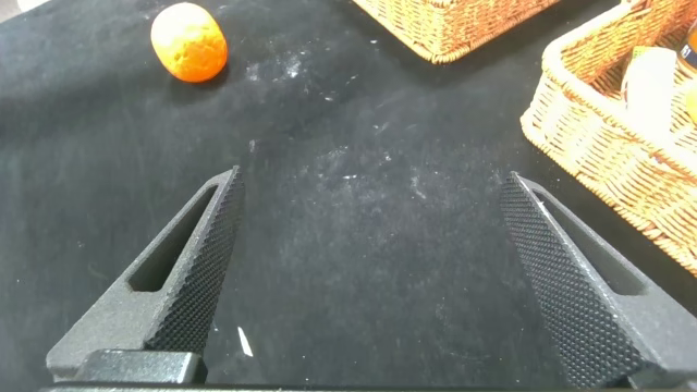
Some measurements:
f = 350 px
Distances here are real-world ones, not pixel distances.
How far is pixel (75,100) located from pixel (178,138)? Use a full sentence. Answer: The segment joining pixel (75,100) and pixel (178,138) has a length of 18.6cm.
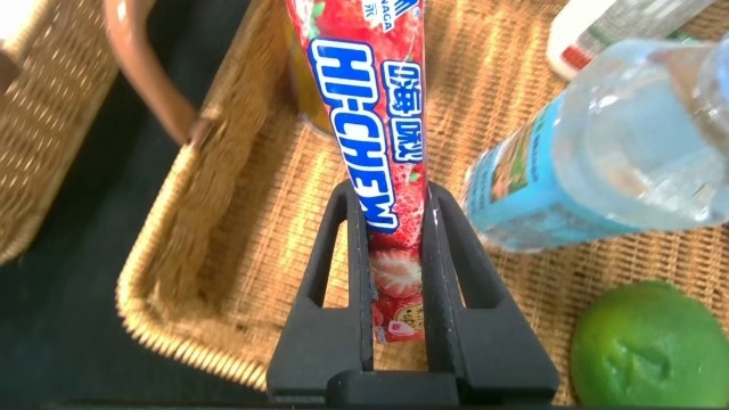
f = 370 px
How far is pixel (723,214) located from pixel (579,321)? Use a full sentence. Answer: The segment joining pixel (723,214) and pixel (579,321) has a length of 11.7cm.
